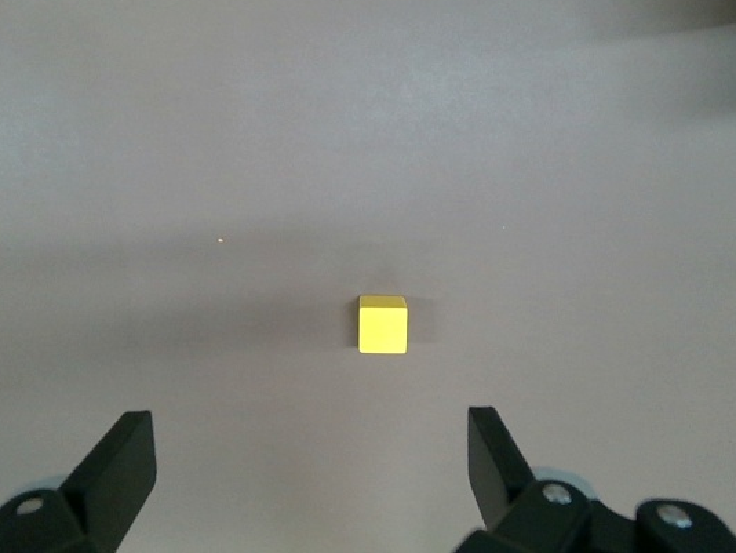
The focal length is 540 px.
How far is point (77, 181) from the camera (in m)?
0.592
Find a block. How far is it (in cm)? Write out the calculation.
Location: (383, 324)
Edge pixels: (383, 295), (383, 353)
Apparent size = 353 - 295 = 58 px
Actual size ≈ 6.1 cm
Depth = focal length · actual size / apparent size = 540 · 6.1 / 58 = 56.8 cm
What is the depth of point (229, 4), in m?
0.564
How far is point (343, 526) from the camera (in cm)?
63.8
